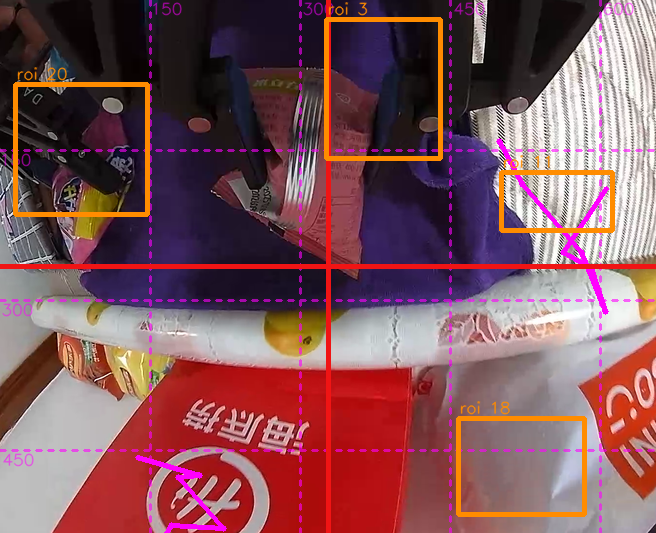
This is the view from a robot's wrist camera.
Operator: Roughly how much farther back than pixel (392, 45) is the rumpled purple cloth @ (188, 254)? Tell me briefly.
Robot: The rumpled purple cloth @ (188, 254) is farther by 10.0 cm.
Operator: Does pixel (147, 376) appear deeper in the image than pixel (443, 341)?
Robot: yep
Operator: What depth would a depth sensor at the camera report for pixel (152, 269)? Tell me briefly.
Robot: That's 23.4 cm.
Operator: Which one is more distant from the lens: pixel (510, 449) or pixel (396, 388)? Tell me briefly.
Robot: Pixel (396, 388) is farther.
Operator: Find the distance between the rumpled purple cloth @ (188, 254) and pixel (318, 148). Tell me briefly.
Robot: They're about 17.2 cm apart.
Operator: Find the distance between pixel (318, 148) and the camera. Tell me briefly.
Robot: Somewhere near 9.6 cm.
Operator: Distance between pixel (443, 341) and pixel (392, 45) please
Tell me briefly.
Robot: About 16.1 cm.
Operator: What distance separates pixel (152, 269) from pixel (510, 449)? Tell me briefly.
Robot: Just about 29.7 cm.
